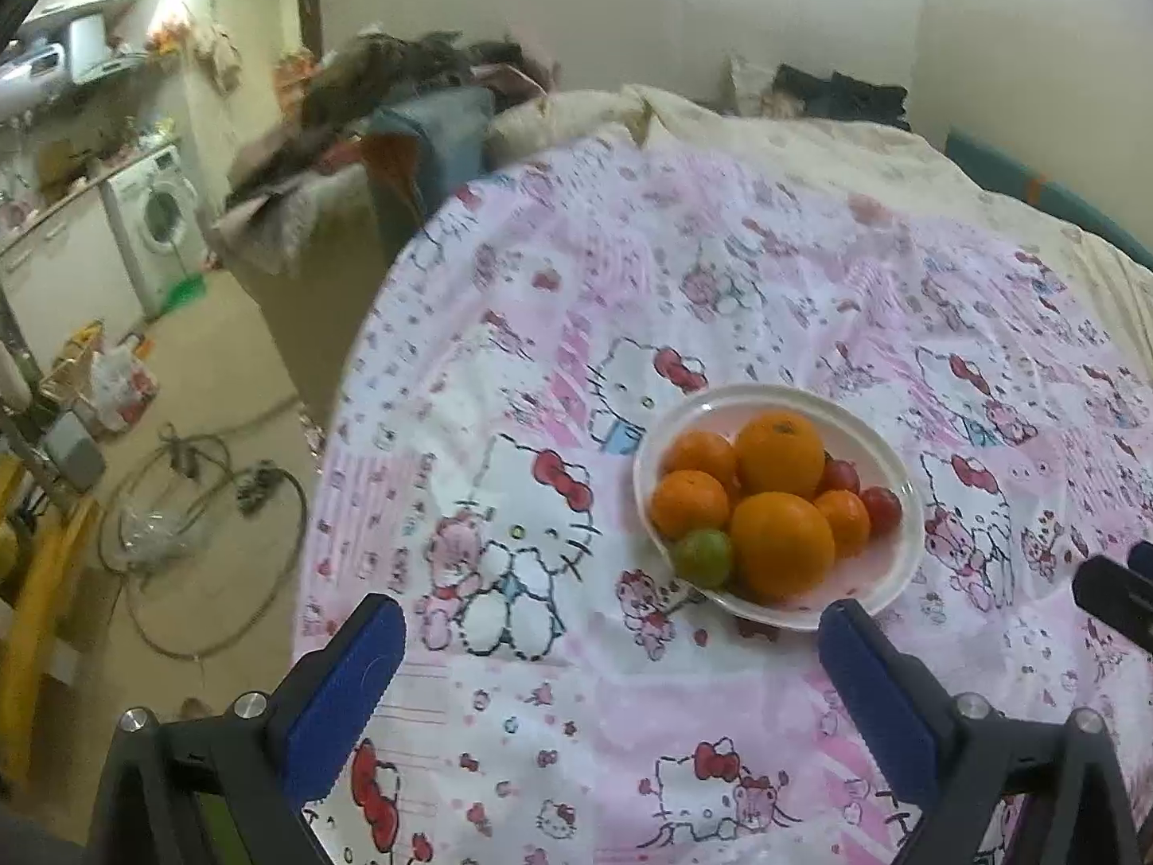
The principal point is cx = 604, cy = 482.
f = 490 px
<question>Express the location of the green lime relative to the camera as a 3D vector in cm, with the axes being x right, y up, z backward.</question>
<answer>4.8, -4.9, -24.2</answer>
